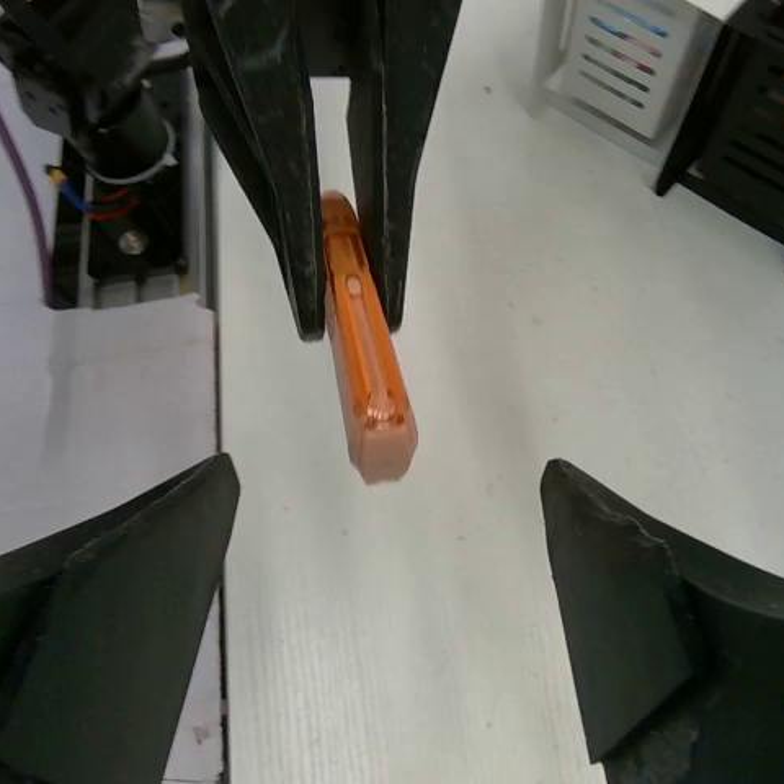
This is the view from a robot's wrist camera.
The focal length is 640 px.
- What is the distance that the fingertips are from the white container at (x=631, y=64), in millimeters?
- 354 mm
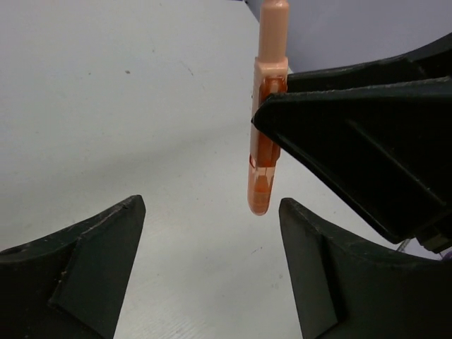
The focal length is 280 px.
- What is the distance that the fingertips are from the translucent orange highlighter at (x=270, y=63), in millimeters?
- 76 mm
